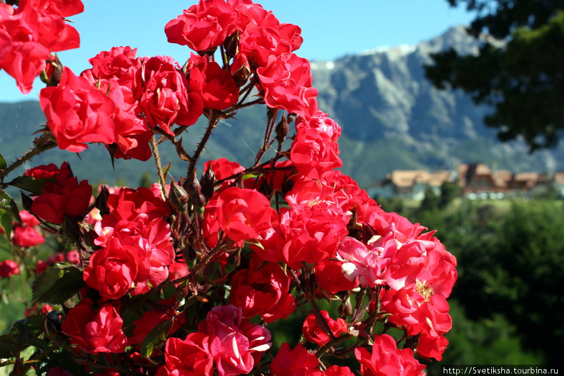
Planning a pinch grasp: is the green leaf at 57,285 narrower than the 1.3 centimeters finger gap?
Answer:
no
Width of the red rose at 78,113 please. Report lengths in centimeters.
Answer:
5.3 centimeters wide.
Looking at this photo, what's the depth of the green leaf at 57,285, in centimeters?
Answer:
Close to 56.1 centimeters.
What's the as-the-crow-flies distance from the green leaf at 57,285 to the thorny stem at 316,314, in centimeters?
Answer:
Around 22.1 centimeters.
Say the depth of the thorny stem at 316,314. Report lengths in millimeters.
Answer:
594 millimeters.
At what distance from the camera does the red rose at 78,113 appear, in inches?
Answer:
Somewhere near 18.9 inches.
